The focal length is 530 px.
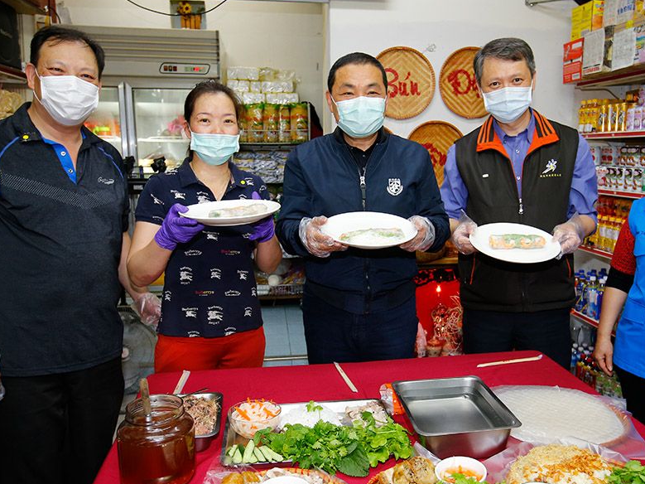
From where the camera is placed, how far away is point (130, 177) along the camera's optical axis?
580 centimetres

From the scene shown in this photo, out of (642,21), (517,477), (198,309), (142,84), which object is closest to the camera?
(517,477)

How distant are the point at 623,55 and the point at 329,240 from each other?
2887 millimetres

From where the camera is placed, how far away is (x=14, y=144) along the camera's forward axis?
2050 mm

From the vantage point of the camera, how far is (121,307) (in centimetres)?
420

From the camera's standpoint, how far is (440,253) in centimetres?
455

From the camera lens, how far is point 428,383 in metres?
1.63

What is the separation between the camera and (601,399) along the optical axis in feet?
5.39

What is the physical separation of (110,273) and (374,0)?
344cm

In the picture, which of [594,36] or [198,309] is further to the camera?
[594,36]

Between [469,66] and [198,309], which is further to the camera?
[469,66]

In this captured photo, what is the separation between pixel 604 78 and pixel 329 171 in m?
2.98

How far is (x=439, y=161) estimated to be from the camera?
4.77 meters

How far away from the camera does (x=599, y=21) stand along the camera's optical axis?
13.2ft

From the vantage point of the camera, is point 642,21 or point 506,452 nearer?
point 506,452

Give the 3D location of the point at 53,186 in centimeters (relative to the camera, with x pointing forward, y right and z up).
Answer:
(207, -101, 21)

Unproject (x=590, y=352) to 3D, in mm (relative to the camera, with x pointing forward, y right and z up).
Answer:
(4376, 2261, -932)

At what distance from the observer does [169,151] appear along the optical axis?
685 cm

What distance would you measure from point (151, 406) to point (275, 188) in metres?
5.57

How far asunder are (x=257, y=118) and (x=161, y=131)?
1.31 m

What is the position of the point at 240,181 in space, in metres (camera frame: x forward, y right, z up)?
(2.42, -0.37, 0.27)

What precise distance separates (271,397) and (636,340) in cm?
162

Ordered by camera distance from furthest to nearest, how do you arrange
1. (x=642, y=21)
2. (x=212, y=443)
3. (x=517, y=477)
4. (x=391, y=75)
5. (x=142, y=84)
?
(x=142, y=84), (x=391, y=75), (x=642, y=21), (x=212, y=443), (x=517, y=477)
